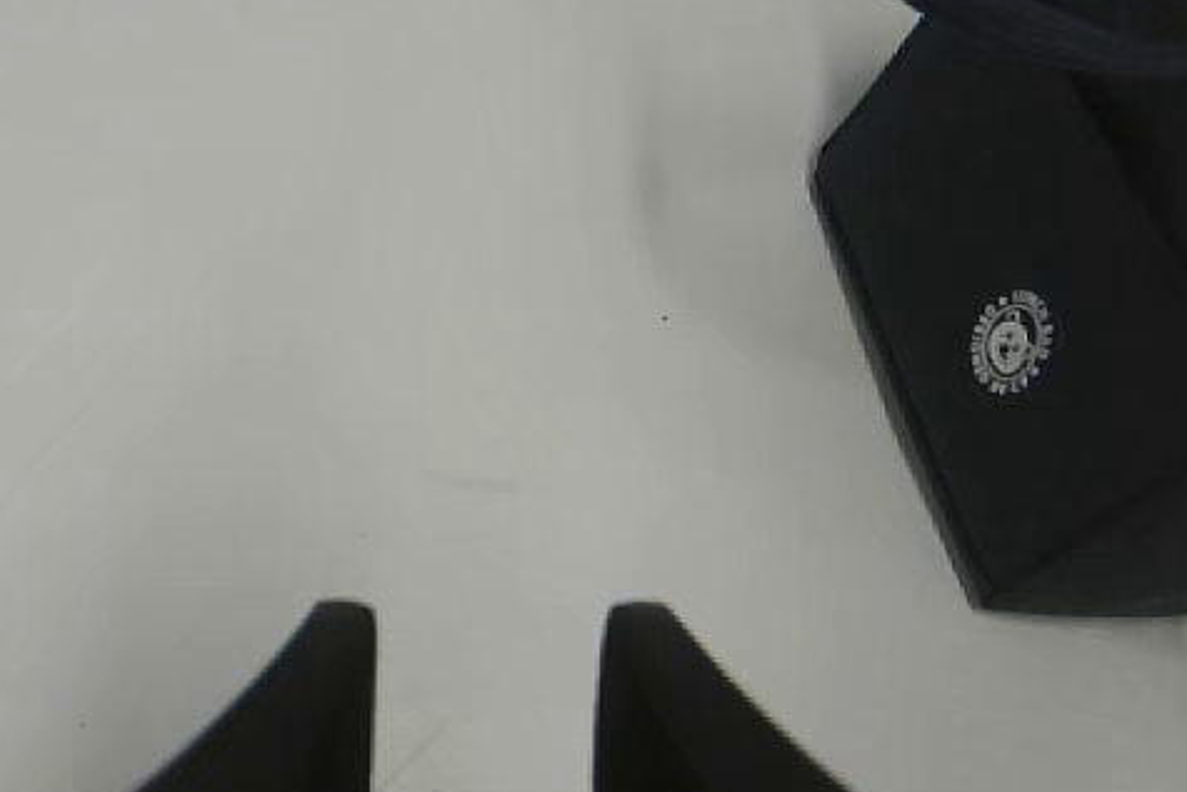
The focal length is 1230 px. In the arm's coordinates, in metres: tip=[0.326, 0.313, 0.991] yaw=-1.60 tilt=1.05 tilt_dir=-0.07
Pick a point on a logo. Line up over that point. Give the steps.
Logo: at (1015, 348)
Spot straight below the gripper: below the image
Gap right in the image: about 0.176 m
Gap up in the image: about 0.201 m
Image right, in the arm's axes = (cos(yaw), sin(yaw)) = (cos(-1.60), sin(-1.60)) = (-0.029, -1.000)
Image up, in the arm's axes = (-sin(yaw), cos(yaw)) = (1.000, -0.029)
Move = gap right * image right + gap up * image up = 0.176 * (-0.029, -1.000) + 0.201 * (1.000, -0.029) = (0.196, -0.182) m
New position = tip + move = (0.326, 0.313) + (0.196, -0.182) = (0.522, 0.131) m
Distance to move = sqrt(0.196^2 + (-0.182)^2) = 0.267 m
Already lined up (within 0.02 m)? 0.267 >= 0.02, so no
